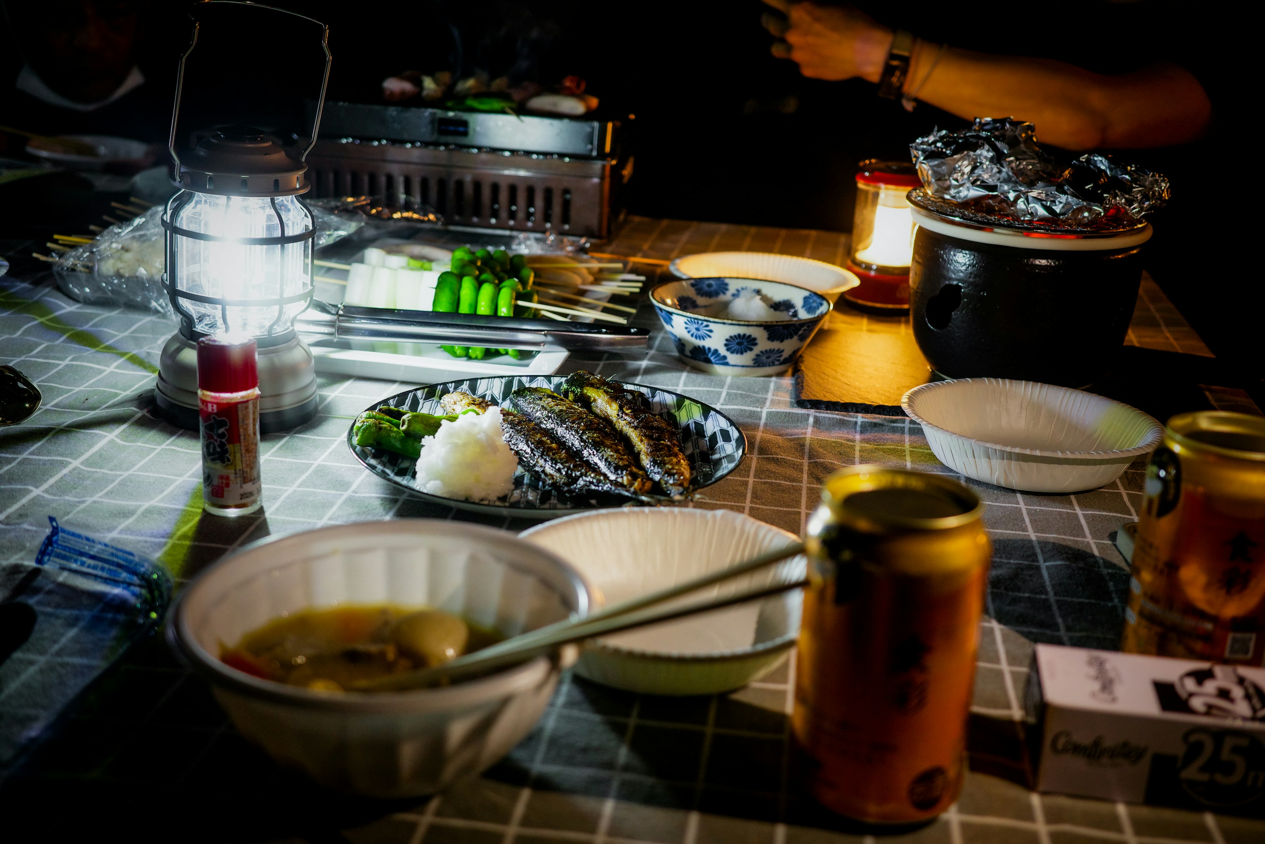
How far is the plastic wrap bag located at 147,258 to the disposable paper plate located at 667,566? about 60.9 centimeters
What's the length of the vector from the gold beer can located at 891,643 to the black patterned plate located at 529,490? about 31.0 centimeters
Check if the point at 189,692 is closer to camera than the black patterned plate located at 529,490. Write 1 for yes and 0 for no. 1
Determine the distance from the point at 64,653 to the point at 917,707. about 34.8 centimeters
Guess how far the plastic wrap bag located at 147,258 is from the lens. about 106.1 centimeters
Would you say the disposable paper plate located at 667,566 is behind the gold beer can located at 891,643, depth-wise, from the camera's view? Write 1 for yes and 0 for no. 1
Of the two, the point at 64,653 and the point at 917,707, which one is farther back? the point at 64,653
